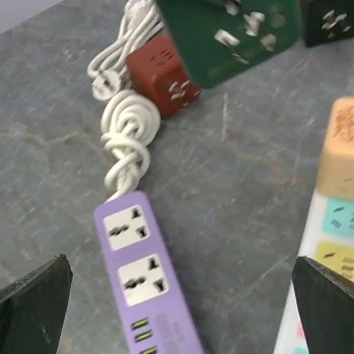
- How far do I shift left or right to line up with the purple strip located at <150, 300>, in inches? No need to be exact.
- Left 1 inch
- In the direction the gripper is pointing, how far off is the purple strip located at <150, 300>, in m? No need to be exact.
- 0.06 meters
